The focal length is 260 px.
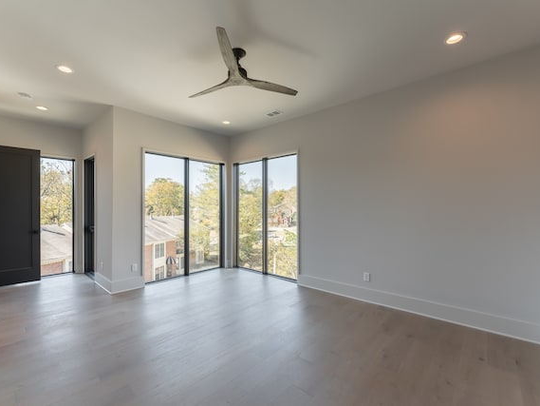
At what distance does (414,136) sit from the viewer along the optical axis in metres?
3.36

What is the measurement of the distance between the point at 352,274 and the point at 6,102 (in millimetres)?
5766

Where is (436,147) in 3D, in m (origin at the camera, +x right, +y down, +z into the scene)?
(2.00, -0.66, 3.21)

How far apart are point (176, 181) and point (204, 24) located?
10.7ft

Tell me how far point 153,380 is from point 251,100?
3504 millimetres

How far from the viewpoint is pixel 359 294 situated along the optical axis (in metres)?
3.79

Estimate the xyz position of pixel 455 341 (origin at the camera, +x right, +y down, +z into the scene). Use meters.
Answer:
(1.84, 1.38, 2.66)

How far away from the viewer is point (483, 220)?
292 centimetres

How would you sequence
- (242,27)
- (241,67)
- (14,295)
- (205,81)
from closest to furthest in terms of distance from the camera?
(242,27), (241,67), (205,81), (14,295)

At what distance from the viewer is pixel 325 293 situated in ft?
13.4

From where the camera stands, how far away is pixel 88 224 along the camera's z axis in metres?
5.11

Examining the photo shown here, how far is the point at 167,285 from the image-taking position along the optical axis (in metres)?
4.39

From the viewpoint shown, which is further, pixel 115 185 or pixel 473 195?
pixel 115 185

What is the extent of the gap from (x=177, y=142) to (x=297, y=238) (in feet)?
9.37

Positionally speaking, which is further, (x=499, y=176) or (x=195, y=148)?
(x=195, y=148)

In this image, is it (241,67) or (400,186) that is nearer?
(241,67)

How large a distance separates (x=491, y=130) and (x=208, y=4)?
308cm

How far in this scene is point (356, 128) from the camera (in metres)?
3.87

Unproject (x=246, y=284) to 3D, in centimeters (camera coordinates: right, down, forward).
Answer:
(-42, 141, 449)

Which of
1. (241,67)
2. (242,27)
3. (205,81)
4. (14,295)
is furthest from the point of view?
(14,295)

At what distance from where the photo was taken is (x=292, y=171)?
478 centimetres

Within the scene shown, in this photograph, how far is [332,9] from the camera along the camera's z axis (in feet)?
6.82

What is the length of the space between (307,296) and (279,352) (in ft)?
5.19
